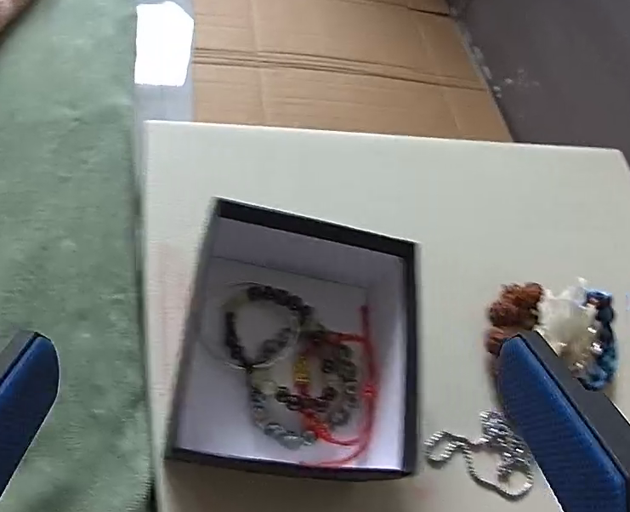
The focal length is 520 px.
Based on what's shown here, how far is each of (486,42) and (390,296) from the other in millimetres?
1061

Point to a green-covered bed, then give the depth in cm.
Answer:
(43, 186), 26.5 cm

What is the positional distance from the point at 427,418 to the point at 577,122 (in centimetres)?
82.1

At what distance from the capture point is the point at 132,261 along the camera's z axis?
272 mm

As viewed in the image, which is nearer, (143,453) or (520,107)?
(143,453)

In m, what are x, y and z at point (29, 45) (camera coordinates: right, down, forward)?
(-0.197, -0.140, 0.300)

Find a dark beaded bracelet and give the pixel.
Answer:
[264, 322]

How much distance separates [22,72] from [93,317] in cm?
17.5

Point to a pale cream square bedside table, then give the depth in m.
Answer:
(528, 186), 0.387 m

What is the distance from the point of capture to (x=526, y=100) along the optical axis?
40.11 inches

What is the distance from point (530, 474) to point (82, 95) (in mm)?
368

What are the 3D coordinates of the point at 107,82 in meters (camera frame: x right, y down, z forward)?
(-0.137, -0.112, 0.312)

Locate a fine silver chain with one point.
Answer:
(485, 450)

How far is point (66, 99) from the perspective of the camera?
293mm

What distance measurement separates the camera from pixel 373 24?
3.646 feet

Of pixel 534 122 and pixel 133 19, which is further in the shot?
pixel 534 122

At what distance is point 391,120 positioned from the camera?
98.8 cm

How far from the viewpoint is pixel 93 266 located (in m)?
0.259

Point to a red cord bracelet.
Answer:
[369, 391]

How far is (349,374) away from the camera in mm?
270

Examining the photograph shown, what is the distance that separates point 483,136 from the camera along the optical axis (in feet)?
3.439

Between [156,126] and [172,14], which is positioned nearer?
[156,126]
